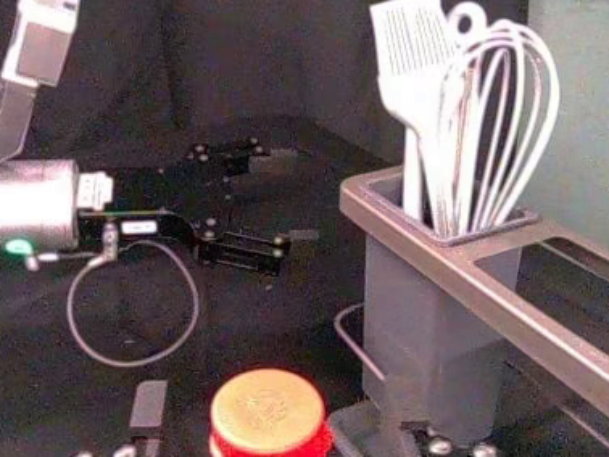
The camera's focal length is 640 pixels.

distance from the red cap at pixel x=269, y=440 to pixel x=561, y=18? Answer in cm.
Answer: 83.1 centimeters
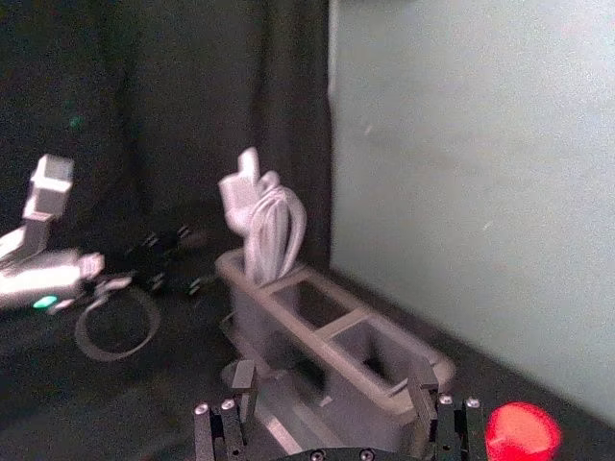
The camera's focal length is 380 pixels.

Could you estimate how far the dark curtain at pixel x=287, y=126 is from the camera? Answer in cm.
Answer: 95.4 centimeters
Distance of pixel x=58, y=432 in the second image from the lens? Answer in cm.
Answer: 37.7 centimeters
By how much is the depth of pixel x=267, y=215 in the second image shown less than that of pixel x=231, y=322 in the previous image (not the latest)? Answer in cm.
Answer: 12.8 centimeters
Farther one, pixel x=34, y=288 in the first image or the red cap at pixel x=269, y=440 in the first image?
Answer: pixel x=34, y=288 in the first image
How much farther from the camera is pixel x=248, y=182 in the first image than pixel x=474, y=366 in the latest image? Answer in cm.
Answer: 22.3 centimeters
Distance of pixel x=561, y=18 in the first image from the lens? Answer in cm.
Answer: 84.0 centimeters
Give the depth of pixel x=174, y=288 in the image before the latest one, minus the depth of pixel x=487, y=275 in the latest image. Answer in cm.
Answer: -27.9 centimeters
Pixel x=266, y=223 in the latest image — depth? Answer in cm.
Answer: 35.4 centimeters
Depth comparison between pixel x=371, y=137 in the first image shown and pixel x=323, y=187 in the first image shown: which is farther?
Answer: pixel x=371, y=137 in the first image shown
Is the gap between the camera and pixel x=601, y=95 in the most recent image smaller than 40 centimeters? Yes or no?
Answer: no
